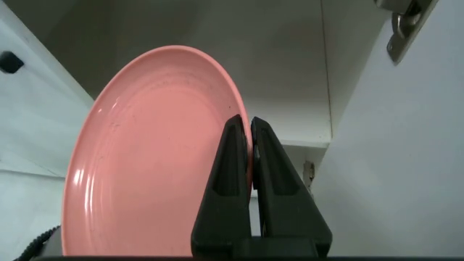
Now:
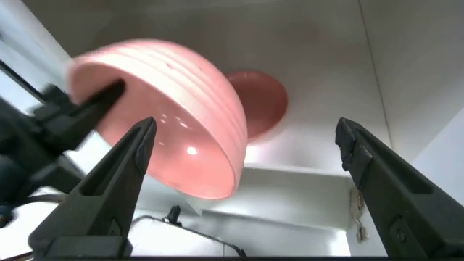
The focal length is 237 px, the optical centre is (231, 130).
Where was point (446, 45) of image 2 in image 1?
[355, 23]
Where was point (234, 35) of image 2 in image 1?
[200, 17]
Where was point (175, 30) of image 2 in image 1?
[145, 11]
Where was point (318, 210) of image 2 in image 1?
hidden
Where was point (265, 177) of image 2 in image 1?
hidden
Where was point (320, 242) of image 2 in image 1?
hidden
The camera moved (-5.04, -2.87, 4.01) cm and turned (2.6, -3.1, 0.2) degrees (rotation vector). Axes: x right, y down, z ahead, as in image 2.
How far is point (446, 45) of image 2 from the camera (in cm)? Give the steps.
Match in image 1: (355, 23)
Lens distortion: small
Corrected for the turn = (355, 23) rotated by (-2.6, 3.1, -0.2) degrees = (369, 32)
Shift in x = 369 - 446 = -77 px
Pixels from centre = 369 - 231 = 138 px
Depth = (focal length * move right - pixels from centre * move ahead) / shift = (237 * (-5.04) - 138 * 4.01) / (-77) = (-1194.48 - 553.38) / (-77) = -1747.86 / (-77) = 22.7 cm
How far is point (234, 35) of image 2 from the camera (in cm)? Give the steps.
Match in image 1: (200, 17)
Lens distortion: small
Corrected for the turn = (200, 17) rotated by (-2.6, 3.1, -0.2) degrees = (213, 31)
Shift in x = 213 - 234 = -21 px
Pixels from centre = 213 - 231 = -18 px
Depth = (focal length * move right - pixels from centre * move ahead) / shift = (237 * (-5.04) - (-18) * 4.01) / (-21) = (-1194.48 - (-72.18)) / (-21) = -1122.3 / (-21) = 53.4 cm
